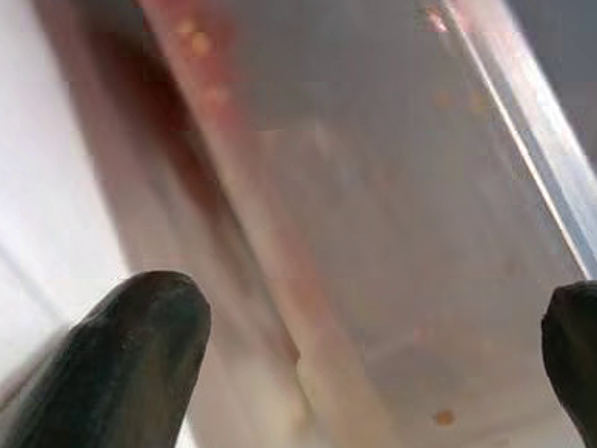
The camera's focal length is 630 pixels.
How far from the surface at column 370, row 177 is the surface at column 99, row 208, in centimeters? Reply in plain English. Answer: The Euclidean distance from the surface at column 99, row 208 to the surface at column 370, row 177 measures 5.0 centimeters.
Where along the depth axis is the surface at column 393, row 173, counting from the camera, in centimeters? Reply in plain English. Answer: The depth of the surface at column 393, row 173 is 11.5 centimeters.
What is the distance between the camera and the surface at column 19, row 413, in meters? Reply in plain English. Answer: The surface at column 19, row 413 appears at a camera distance of 0.063 meters.
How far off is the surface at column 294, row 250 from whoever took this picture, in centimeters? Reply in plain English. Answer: Looking through the camera, the surface at column 294, row 250 is about 12.6 centimeters away.
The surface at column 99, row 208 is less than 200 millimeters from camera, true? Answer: yes
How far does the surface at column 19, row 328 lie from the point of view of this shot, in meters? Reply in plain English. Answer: The depth of the surface at column 19, row 328 is 0.090 meters.
